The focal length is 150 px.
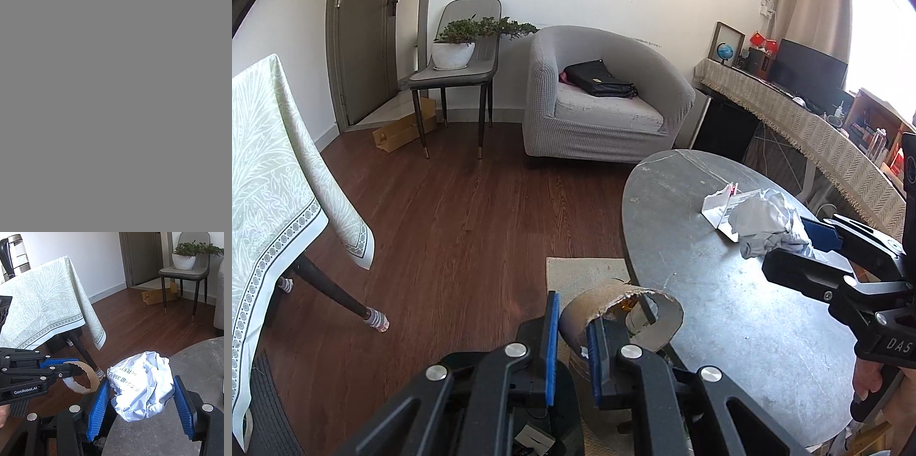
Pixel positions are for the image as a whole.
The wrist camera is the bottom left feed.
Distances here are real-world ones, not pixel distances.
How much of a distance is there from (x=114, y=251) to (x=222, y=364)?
86.39 inches

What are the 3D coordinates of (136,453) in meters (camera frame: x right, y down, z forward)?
(0.022, 0.130, 0.145)

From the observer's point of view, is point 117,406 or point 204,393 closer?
point 117,406

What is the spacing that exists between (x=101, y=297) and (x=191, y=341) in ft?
4.919

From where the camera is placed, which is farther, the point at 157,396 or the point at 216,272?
the point at 216,272

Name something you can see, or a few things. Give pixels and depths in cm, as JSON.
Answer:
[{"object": "crumpled paper ball", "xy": [142, 385], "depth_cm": 10.0}]

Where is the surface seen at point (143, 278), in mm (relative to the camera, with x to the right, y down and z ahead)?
(497, -1107, 2359)

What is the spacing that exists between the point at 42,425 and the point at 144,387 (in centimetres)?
7.1

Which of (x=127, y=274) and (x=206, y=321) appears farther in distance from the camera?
(x=127, y=274)

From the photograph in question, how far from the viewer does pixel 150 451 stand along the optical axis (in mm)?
142

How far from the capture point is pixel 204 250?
0.931 m

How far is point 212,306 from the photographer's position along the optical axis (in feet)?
4.369

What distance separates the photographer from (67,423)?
0.225ft

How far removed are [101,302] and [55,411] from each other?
158.3 centimetres

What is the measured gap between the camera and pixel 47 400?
0.888m

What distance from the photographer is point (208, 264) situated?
103.8 cm

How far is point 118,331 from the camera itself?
52.28 inches

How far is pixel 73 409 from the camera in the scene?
3.14 inches
